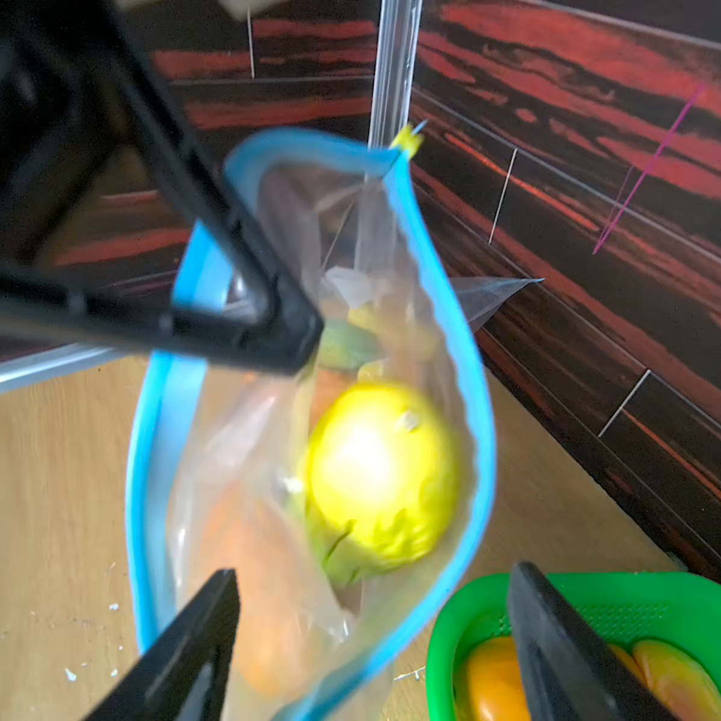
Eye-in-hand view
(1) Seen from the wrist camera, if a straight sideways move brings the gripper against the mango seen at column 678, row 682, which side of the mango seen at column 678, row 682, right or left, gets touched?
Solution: Left
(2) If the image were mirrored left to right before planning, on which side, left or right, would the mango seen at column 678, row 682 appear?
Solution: Left
